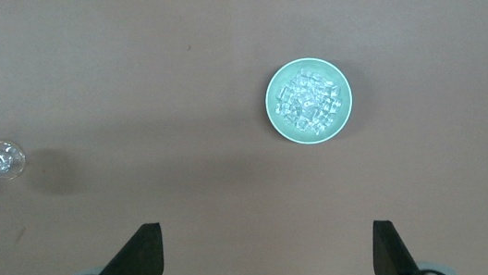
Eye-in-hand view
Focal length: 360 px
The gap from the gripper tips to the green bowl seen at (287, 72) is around 43.4 centimeters.
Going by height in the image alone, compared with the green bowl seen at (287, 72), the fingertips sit lower.
